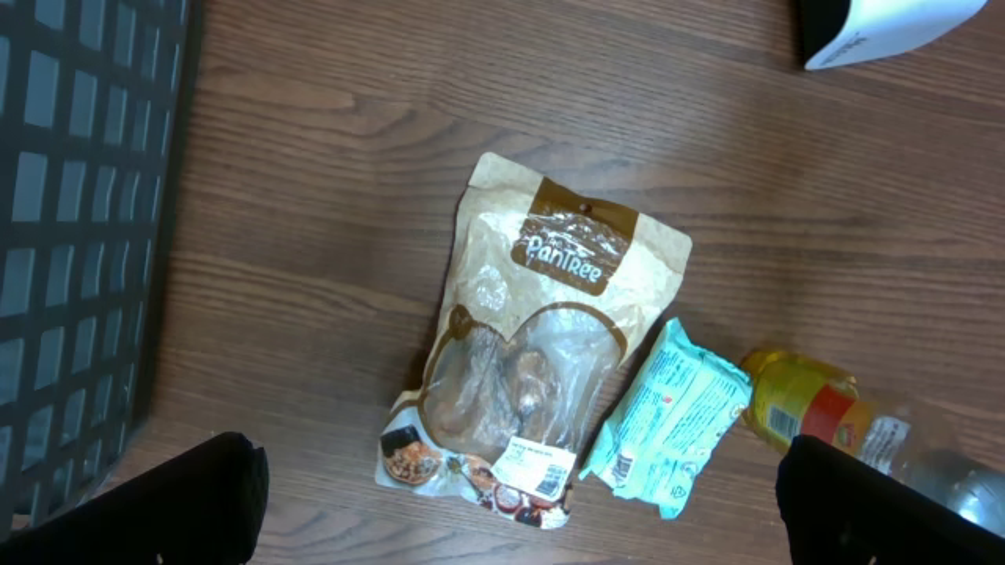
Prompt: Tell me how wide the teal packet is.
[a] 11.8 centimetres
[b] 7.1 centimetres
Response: b

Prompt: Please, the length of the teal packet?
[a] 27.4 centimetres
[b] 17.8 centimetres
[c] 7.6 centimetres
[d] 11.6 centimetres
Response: d

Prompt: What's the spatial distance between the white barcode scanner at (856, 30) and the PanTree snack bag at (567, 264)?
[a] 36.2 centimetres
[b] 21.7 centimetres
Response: b

